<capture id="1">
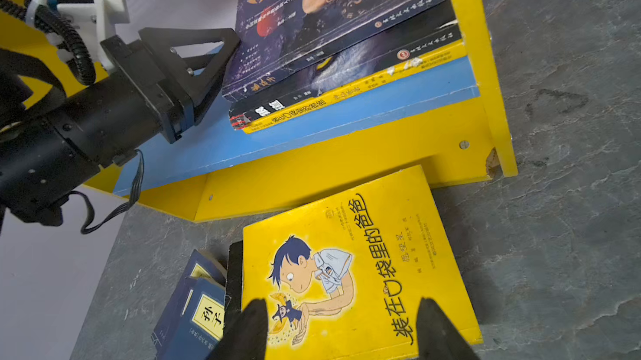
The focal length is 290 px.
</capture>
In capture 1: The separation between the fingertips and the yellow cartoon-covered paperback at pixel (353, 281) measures 182 millimeters.
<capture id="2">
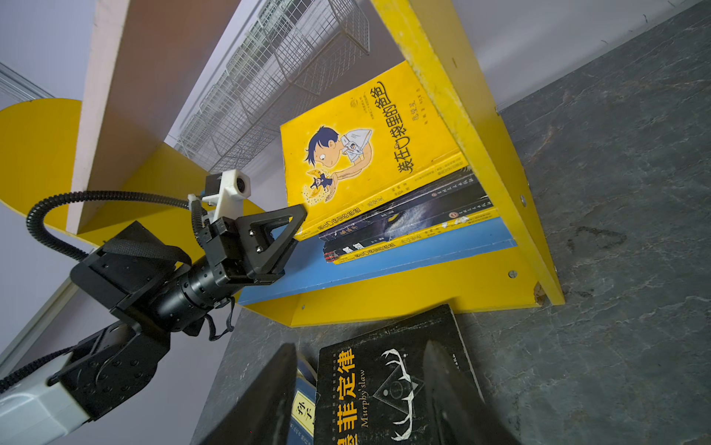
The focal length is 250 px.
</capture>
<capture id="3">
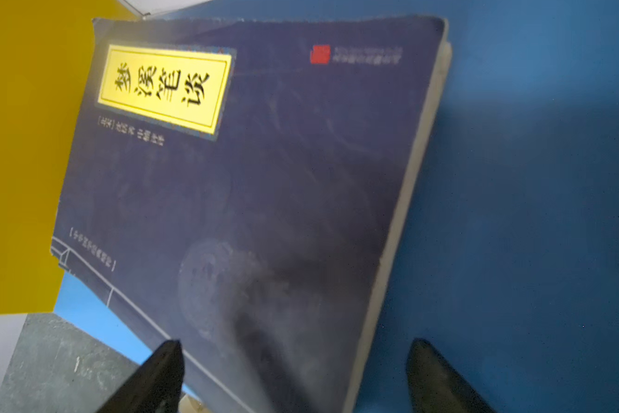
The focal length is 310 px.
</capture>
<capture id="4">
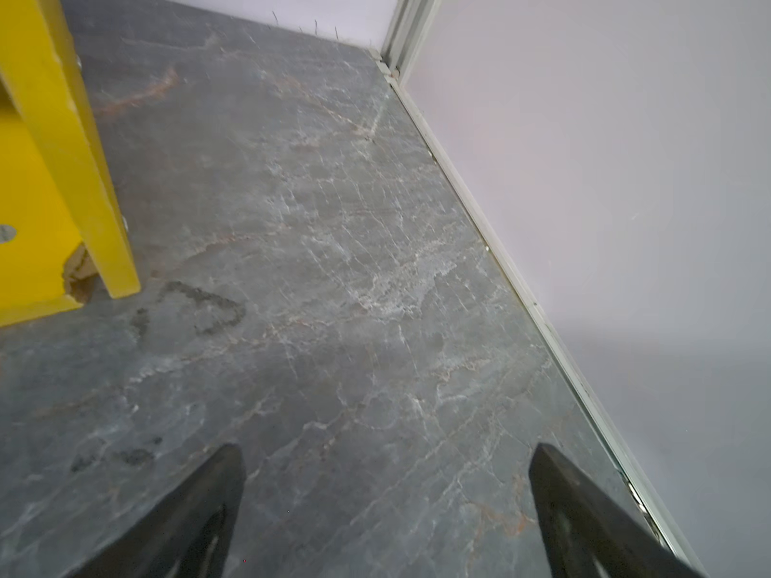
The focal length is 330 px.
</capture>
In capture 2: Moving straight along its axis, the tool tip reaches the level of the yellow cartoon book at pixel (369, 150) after 184 millimeters.
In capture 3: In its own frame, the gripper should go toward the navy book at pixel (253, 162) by 12 millimeters to the left and 43 millimeters up.
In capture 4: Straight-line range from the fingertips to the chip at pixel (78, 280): 155 millimeters.
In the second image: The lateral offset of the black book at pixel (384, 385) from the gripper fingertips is 33 millimeters to the right.
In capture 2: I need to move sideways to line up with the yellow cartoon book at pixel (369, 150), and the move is 14 millimeters to the right.
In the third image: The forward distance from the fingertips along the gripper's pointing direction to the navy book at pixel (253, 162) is 40 millimeters.
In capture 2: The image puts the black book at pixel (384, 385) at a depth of 298 millimeters.
